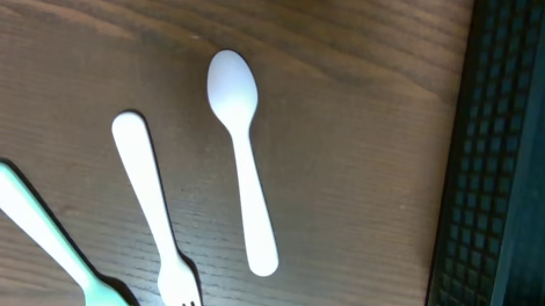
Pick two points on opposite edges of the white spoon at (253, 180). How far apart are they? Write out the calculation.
Actual size ≈ 15.9 cm
Opposite edges: (222, 52), (275, 269)
Size in the image = sqrt((275 - 222)^2 + (269 - 52)^2) = 223 px
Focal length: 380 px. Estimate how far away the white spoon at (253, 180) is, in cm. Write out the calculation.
Depth = focal length * actual size / size in the image = 380 * 15.9 / 223 = 27.1 cm
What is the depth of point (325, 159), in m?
0.277
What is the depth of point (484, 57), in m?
0.257
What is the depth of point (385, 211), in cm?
28.7
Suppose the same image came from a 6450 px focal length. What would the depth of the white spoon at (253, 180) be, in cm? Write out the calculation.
Depth = focal length * actual size / size in the image = 6450 * 15.9 / 223 = 459.9 cm
